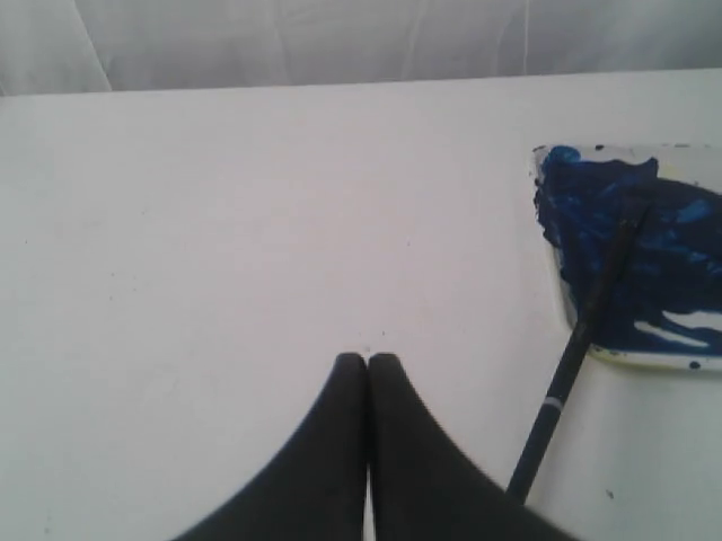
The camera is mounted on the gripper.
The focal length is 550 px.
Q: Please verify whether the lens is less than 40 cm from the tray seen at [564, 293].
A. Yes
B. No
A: A. Yes
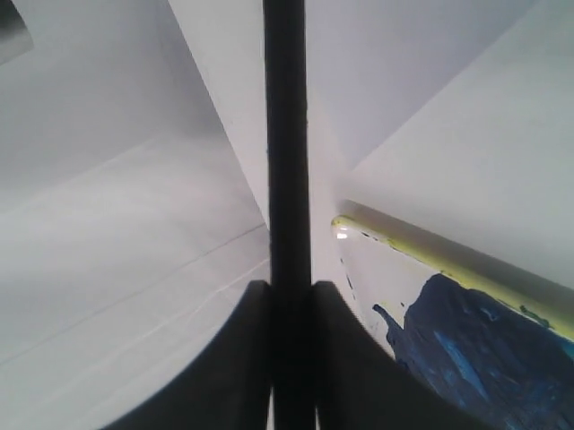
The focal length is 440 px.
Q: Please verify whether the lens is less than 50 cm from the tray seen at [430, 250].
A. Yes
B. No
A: A. Yes
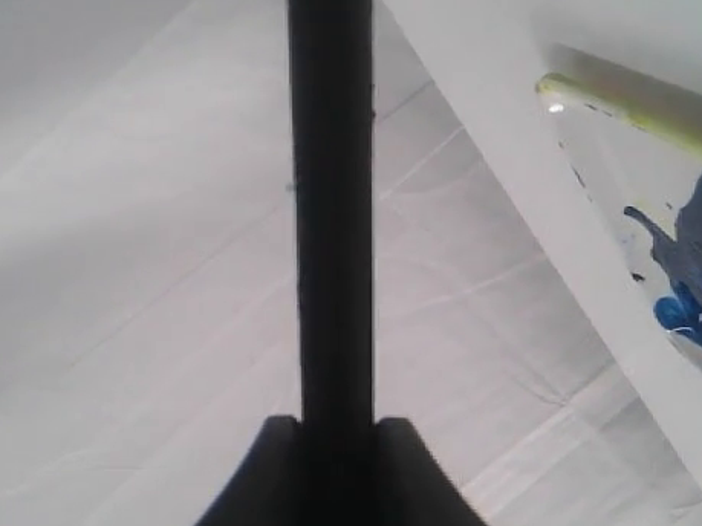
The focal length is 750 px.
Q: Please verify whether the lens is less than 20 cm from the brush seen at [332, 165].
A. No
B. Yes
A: B. Yes
